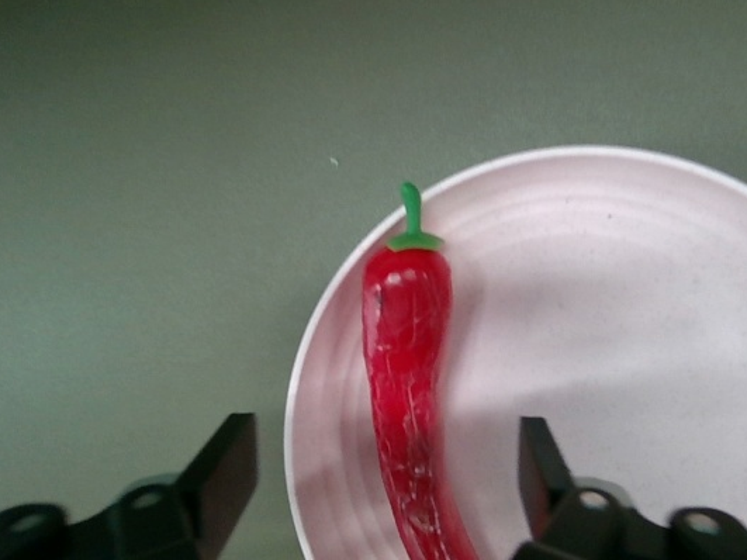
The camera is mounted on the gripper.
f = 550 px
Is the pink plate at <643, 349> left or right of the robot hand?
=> Right
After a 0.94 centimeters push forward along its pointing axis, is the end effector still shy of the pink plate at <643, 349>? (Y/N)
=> Y
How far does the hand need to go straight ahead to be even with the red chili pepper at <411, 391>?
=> About 1.3 centimeters
